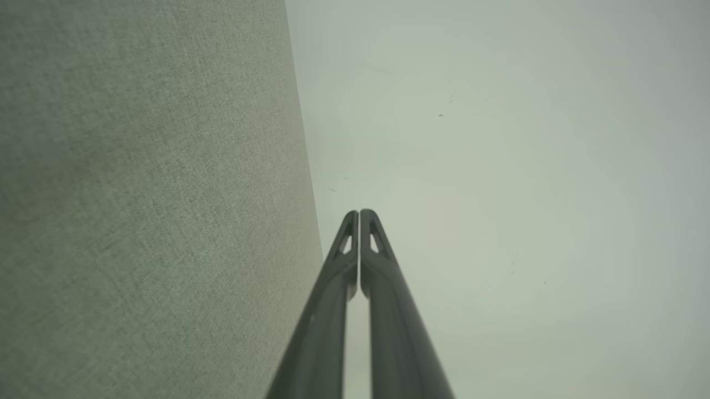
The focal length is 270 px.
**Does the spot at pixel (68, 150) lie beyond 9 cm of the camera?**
Yes.

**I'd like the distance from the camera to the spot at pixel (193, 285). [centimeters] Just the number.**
19.0

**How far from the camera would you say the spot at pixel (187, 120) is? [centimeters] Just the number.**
18.2

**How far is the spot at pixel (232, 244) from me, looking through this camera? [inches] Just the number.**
9.2

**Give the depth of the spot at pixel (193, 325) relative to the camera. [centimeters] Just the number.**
19.1

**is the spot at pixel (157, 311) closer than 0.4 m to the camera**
Yes.

